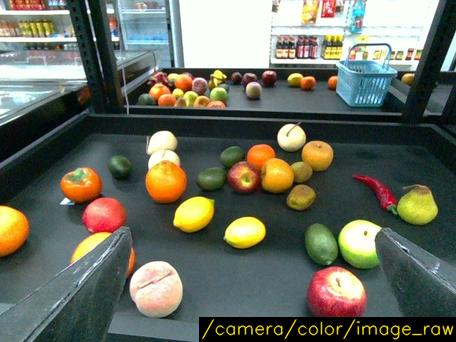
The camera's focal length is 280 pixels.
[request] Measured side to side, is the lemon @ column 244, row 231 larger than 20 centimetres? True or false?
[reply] false
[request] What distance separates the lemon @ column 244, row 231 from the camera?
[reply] It's 59.1 centimetres away.
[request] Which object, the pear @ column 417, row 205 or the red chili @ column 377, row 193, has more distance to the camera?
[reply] It's the red chili.
